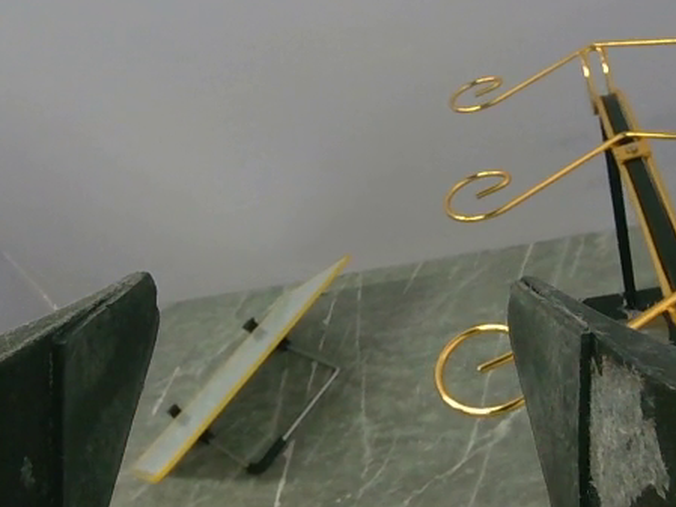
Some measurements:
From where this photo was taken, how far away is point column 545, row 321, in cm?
The depth is 12.0 centimetres.
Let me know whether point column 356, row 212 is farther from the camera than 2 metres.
Nope.
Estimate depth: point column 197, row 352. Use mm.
Estimated at 857 millimetres.
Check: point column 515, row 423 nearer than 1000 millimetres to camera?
Yep.
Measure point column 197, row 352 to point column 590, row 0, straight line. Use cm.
Roughly 66.4 centimetres in a straight line.
